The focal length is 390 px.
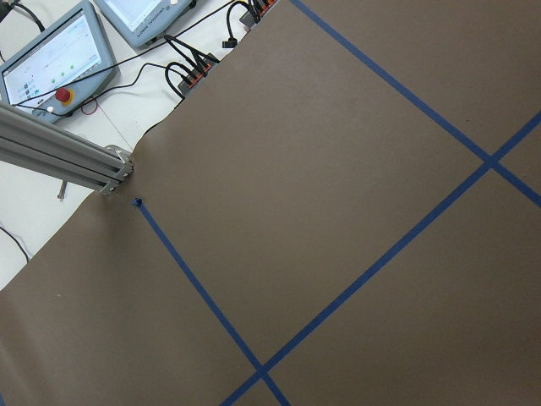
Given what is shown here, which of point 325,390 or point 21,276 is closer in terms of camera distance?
point 325,390

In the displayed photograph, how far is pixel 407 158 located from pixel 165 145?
1.233 ft

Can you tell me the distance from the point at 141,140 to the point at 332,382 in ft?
1.546

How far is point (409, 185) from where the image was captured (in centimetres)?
50.2

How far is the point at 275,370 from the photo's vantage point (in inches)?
20.13

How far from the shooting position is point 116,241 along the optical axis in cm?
63.5

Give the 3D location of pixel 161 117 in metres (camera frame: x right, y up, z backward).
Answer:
(-0.221, 0.170, -0.783)

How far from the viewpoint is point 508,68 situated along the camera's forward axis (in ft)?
1.612

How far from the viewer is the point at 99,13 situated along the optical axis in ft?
2.893

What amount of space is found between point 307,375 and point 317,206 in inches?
8.62

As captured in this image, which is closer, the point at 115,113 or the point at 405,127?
the point at 405,127

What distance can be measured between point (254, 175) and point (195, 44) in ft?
1.214

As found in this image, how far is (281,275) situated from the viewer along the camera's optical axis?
534mm

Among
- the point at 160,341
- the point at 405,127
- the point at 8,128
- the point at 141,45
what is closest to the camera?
the point at 8,128

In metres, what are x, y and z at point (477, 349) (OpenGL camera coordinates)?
(0.233, -0.168, -0.443)

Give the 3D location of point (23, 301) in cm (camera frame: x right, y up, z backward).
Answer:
(-43.0, -17.3, -67.4)

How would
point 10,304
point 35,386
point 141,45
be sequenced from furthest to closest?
point 141,45 → point 10,304 → point 35,386

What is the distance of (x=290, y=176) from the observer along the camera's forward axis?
559 millimetres

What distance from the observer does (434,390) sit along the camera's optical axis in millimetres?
448

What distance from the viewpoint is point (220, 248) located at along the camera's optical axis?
572mm

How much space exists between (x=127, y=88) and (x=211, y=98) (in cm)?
29.8

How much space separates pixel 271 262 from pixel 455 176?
0.262 m

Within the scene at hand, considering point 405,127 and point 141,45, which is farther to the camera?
point 141,45
